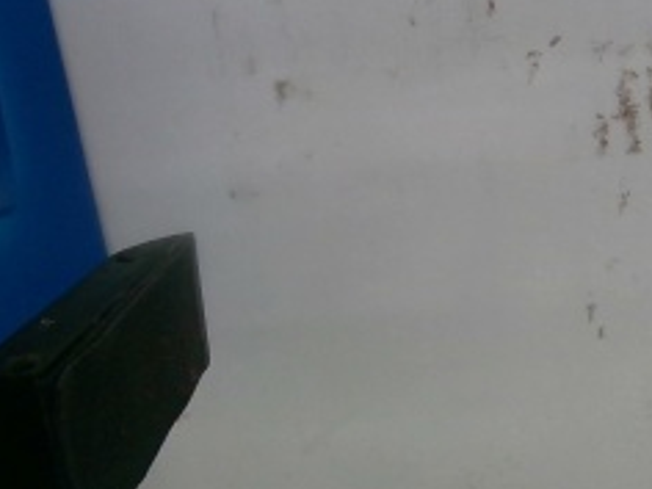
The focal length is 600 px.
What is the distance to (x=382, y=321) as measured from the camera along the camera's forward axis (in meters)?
0.23

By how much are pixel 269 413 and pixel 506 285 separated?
0.355 ft

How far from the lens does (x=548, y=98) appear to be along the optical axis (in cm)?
20.7

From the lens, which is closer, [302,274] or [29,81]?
[29,81]

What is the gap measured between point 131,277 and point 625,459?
0.23m

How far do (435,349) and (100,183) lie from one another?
141 millimetres

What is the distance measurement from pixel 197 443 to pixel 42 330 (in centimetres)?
19.6

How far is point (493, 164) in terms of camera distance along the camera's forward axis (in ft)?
0.70

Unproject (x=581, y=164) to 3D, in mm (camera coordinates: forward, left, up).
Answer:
(211, -95, 30)

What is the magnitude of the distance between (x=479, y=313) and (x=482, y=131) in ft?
0.23

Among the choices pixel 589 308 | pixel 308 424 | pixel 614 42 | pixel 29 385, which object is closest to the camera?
pixel 29 385

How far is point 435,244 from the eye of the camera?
0.737ft

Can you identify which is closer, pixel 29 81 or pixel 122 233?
pixel 29 81

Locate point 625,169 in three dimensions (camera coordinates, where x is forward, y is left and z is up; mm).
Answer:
(210, -111, 28)

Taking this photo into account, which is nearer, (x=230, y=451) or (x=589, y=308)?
(x=589, y=308)

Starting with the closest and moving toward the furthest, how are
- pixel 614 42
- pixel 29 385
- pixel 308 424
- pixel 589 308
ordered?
pixel 29 385 → pixel 614 42 → pixel 589 308 → pixel 308 424

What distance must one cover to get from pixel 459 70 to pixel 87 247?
0.15 metres

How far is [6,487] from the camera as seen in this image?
6.6cm

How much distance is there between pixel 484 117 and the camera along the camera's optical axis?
0.693ft

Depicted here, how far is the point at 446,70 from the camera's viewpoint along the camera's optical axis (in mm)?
209

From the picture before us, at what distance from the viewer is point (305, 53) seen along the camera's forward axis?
214mm

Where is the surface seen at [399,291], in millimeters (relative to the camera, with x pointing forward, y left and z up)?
(231, -29, -18)

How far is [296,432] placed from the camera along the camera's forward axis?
0.25 m
